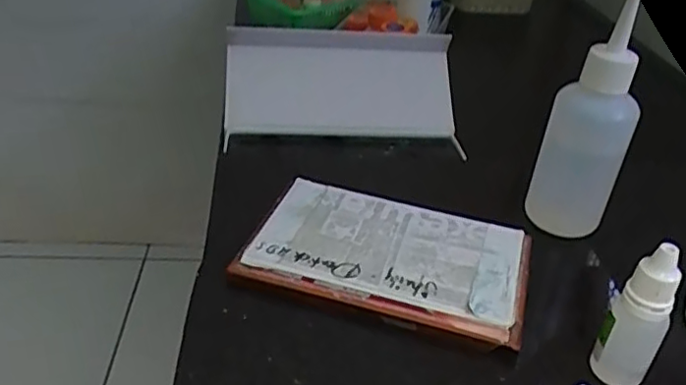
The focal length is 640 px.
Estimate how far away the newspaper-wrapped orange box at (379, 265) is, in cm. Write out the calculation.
Opposite edges: (257, 227), (525, 299)
Physical span ≈ 15.5 cm
Span in the image = √((525 - 257)² + (299 - 227)²) = 278 px
Distance = focal length × physical span / span in the image = 640 × 15.5 / 278 = 35.7 cm
